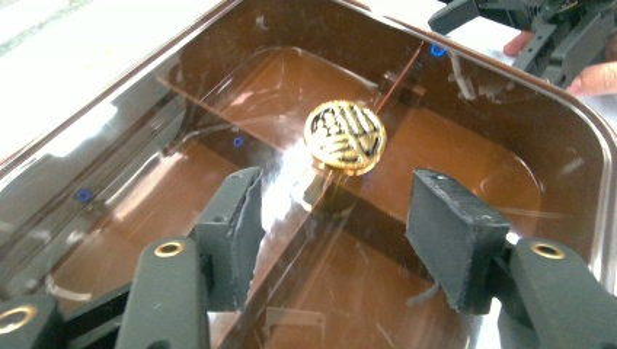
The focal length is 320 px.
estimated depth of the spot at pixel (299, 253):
18.8 cm
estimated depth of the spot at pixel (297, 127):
23.5 cm
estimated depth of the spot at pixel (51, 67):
26.8 cm
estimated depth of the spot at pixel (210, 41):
21.8 cm
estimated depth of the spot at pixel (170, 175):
20.9 cm
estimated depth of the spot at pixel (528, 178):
22.2 cm
